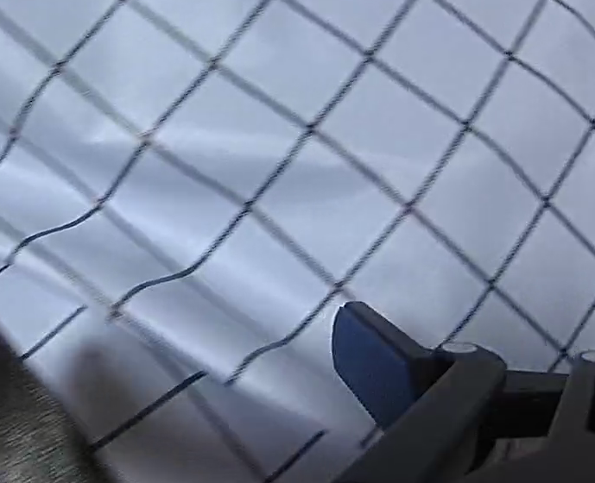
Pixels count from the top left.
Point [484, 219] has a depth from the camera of 21.2 cm.
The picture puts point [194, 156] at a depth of 20.6 cm.
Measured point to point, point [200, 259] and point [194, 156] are 3.4 cm apart.
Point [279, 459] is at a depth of 19.4 cm.
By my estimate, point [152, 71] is 20.5 cm from the camera.
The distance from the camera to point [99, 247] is 20.6 cm.
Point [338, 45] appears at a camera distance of 21.2 cm.
